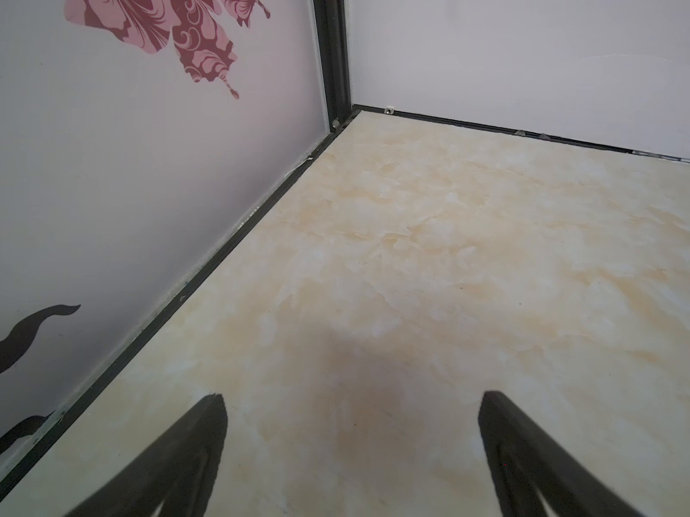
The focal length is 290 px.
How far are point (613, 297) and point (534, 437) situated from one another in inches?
7.93

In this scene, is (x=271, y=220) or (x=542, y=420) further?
(x=271, y=220)

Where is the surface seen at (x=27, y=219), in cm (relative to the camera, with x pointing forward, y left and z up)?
(19.8, 21.3, 2.5)

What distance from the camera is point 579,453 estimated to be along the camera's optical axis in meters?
0.157

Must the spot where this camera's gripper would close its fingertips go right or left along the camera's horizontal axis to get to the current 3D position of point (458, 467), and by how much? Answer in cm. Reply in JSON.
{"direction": "right", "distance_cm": 6.0}

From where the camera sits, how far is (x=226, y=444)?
177 millimetres

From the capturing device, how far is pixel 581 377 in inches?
7.04

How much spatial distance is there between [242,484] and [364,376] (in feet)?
0.282

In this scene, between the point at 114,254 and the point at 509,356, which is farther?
the point at 114,254

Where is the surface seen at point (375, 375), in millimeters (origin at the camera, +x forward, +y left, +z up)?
(192, -21, -71)

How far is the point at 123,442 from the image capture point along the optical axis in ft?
0.601

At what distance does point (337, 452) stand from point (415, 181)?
243 mm

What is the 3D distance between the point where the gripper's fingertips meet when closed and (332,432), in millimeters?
93

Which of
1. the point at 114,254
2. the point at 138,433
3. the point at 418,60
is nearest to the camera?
the point at 138,433

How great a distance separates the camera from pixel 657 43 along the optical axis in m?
0.271

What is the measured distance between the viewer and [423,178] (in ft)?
1.018

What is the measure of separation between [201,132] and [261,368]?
0.727 feet

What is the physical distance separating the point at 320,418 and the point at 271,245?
0.147m

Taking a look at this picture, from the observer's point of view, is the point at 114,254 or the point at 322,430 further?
the point at 114,254

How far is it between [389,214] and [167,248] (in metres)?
0.222

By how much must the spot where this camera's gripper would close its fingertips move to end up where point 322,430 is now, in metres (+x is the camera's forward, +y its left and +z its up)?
(0.080, 0.014, -0.048)

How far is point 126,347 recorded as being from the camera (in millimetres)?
275

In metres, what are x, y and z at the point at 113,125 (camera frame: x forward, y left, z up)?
(0.221, 0.178, 0.096)

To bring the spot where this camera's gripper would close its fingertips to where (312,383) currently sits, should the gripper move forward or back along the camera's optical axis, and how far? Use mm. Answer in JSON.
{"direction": "forward", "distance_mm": 97}

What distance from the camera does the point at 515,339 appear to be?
197 mm

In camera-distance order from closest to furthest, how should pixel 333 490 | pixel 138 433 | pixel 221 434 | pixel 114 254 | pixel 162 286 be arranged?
pixel 221 434
pixel 333 490
pixel 138 433
pixel 114 254
pixel 162 286

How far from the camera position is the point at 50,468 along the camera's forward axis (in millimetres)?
179
